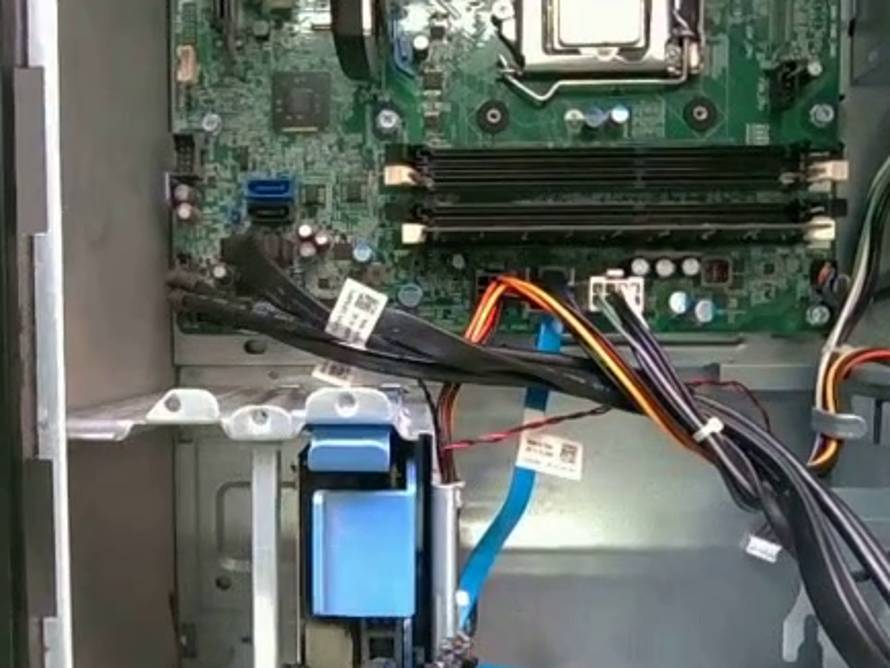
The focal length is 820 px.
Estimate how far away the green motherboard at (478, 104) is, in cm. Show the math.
Physical size ≈ 24.3 cm
Endpoints: (173, 104), (839, 104)
Size in pixels = 839 − 173 = 666 px
Distance from the camera = focal length × physical size / size in pixels = 820 × 24.3 / 666 = 29.9 cm
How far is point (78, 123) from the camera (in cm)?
21.9
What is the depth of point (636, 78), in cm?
29.3
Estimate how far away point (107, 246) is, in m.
0.24
